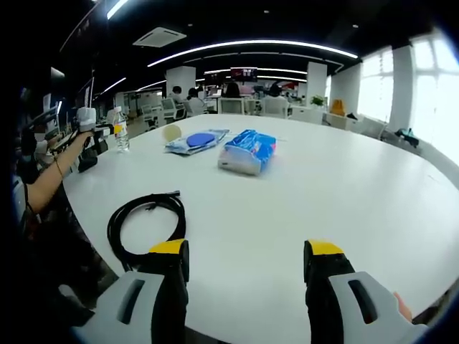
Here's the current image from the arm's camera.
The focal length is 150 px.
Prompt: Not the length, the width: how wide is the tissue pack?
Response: 0.108 m

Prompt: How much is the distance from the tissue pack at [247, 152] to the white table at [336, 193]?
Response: 0.202 m

